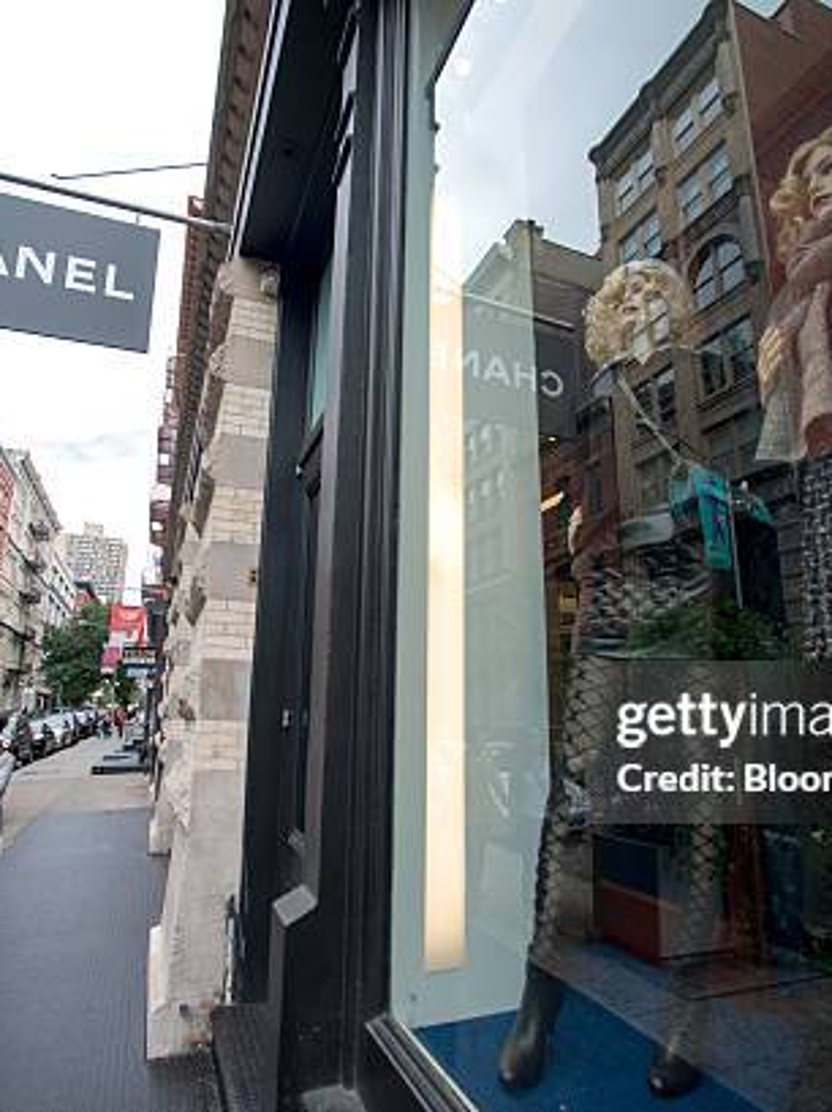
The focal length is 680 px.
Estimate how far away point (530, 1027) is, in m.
1.50
